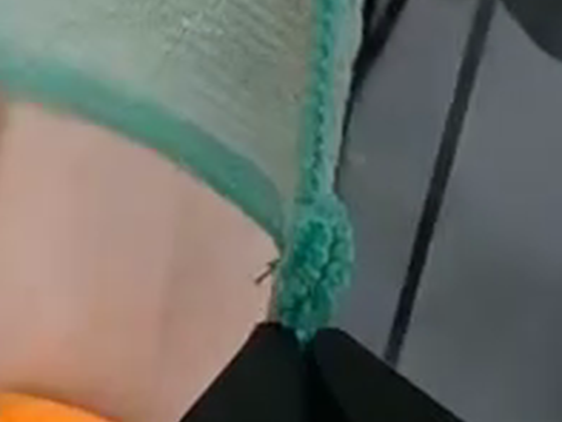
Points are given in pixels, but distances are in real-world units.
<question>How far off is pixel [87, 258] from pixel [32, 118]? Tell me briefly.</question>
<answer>Straight line: 4.9 cm.</answer>
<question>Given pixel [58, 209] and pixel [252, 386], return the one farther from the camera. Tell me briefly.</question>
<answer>Pixel [58, 209] is further away.</answer>
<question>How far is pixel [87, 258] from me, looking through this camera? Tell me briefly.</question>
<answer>Looks like 26.0 cm.</answer>
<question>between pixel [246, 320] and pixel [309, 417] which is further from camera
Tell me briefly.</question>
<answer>Pixel [246, 320] is deeper.</answer>
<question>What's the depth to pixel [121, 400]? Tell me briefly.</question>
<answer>Somewhere near 29.4 cm.</answer>
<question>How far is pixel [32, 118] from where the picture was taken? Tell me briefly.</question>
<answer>Depth: 22.8 cm.</answer>
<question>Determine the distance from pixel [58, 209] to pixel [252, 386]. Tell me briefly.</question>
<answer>Straight line: 17.1 cm.</answer>
